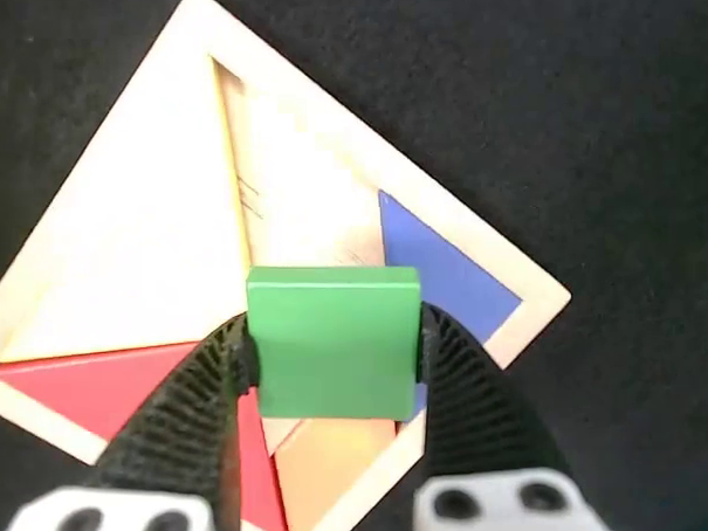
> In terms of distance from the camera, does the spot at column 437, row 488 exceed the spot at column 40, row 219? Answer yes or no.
No
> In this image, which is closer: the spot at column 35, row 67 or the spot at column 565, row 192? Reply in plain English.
The spot at column 35, row 67, by the look of it.
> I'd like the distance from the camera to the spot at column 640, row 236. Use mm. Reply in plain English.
Approximately 152 millimeters.
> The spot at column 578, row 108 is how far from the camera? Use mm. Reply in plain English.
About 140 millimeters.
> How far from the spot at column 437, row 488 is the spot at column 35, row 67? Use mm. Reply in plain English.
Just about 127 millimeters.
